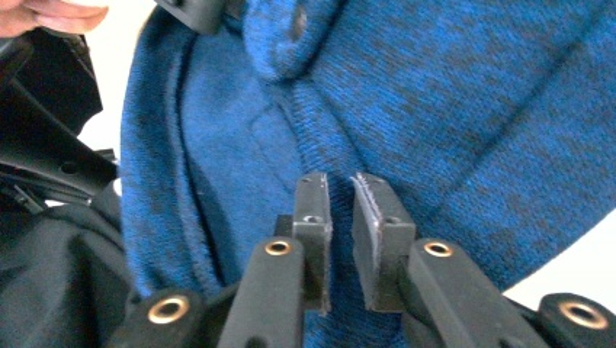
distance camera the fabric at column 465, row 109
Report lengths in centimetres. A rough figure will do.
=> 10
distance camera the point at column 384, row 158
Report lengths in centimetres. A rough figure will do.
=> 11
distance camera the point at column 449, row 164
Report lengths in centimetres. A rough figure will do.
=> 10
distance camera the point at column 597, row 205
Report lengths in centimetres. A rough figure will do.
=> 9
distance camera the point at column 523, row 242
Report lengths in centimetres. A rough figure will do.
=> 9
